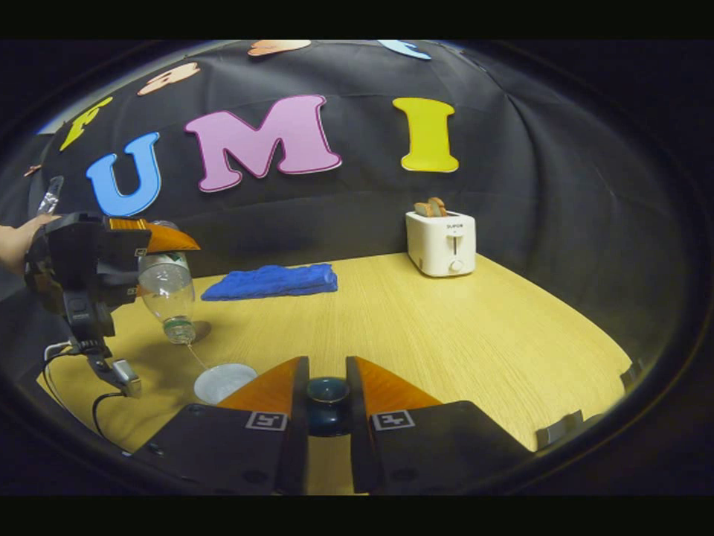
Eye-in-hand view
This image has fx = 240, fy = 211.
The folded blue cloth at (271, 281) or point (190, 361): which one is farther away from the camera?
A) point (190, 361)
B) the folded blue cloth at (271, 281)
B
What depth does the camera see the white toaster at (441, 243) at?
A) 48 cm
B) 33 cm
A
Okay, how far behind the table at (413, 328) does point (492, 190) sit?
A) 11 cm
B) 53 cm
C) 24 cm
C
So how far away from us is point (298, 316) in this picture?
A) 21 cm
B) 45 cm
B
